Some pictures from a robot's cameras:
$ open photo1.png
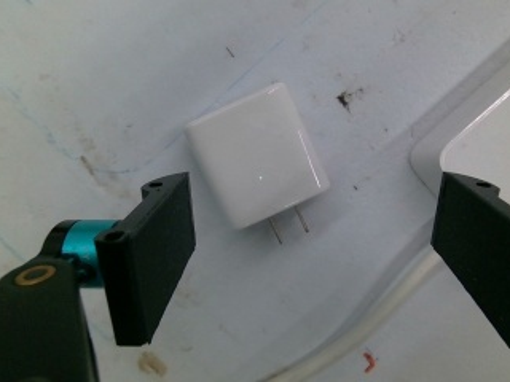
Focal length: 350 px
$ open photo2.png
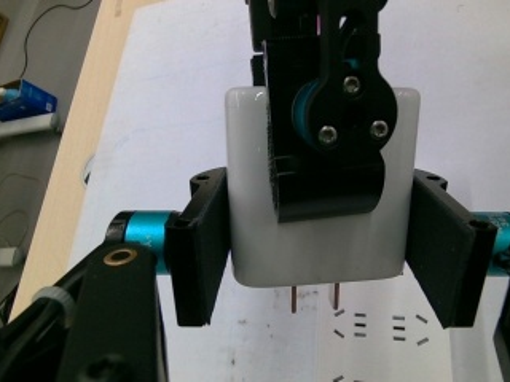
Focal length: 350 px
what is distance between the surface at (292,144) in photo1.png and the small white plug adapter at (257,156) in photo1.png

1.6 centimetres or so.

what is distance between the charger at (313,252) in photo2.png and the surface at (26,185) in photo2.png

185.1 centimetres or so.

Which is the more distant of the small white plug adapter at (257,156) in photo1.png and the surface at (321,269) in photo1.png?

It would be the surface at (321,269) in photo1.png.

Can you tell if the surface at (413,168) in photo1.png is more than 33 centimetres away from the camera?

No

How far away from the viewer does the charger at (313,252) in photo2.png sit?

It's roughly 10.0 centimetres from the lens.

